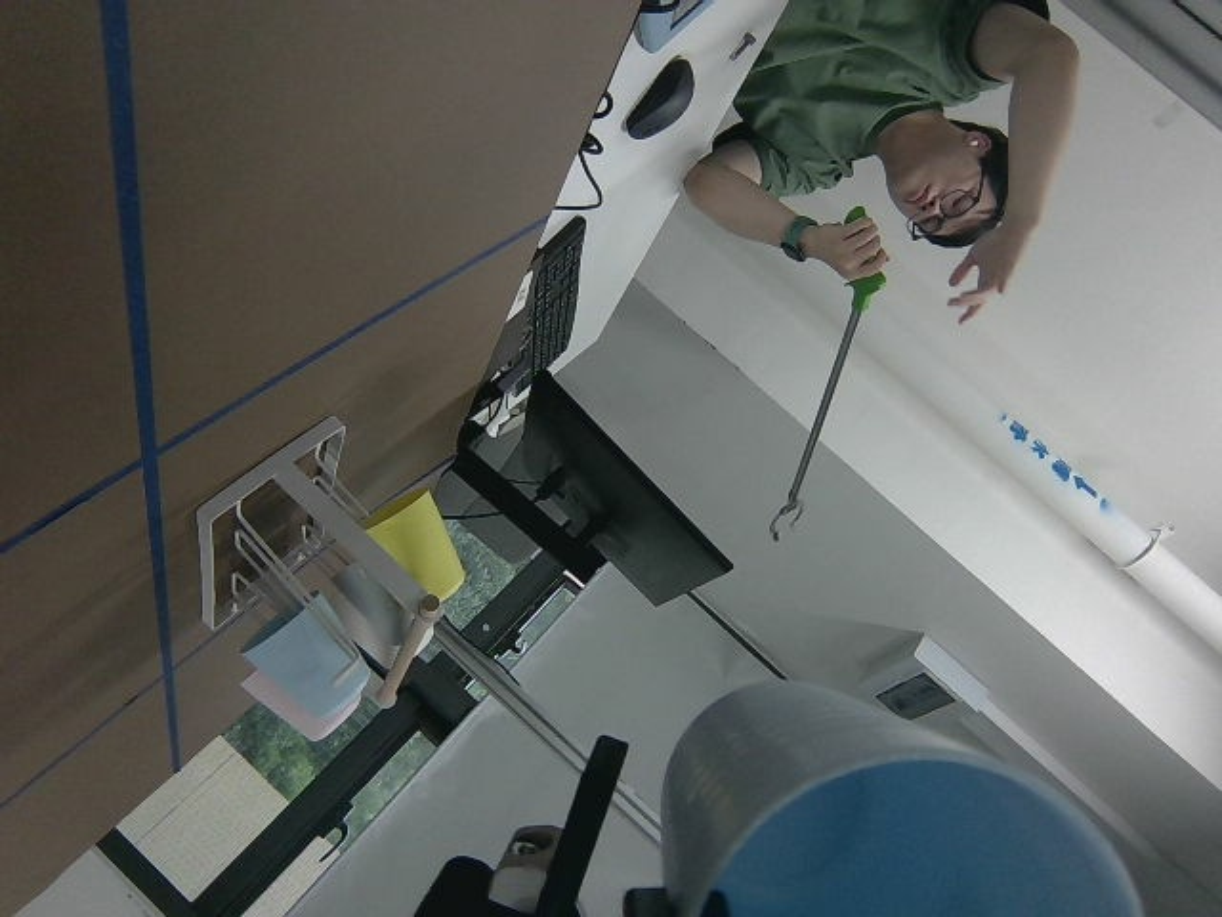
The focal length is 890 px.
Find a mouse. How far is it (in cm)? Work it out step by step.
Pixel: (669, 96)
Edge pixels: (636, 138), (691, 67)
Size in the image = sqrt((691 - 636)^2 + (138 - 67)^2) = 90 px
Actual size: about 10.2 cm
Depth = focal length * actual size / size in the image = 890 * 10.2 / 90 = 100.9 cm
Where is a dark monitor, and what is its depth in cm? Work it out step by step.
Pixel: (613, 507)
Edge pixels: (528, 421), (689, 589)
Size in the image = sqrt((689 - 528)^2 + (589 - 421)^2) = 233 px
Actual size: about 30.7 cm
Depth = focal length * actual size / size in the image = 890 * 30.7 / 233 = 117.3 cm
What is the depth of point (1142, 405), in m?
2.523
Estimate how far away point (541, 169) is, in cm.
69.3
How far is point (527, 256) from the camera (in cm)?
81.4
